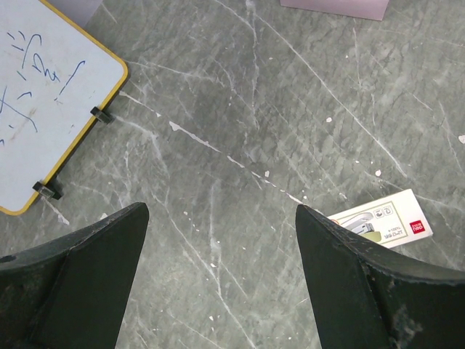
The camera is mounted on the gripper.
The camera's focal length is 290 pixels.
Operator: Give the along-axis distance from the fingertip plane to the pale pink paper bag at pixel <362, 12>.
Robot: approx. 35 centimetres
Operator: Where does the pale pink paper bag at pixel <362, 12> sit, left or right, with respect to the gripper?
Robot: right
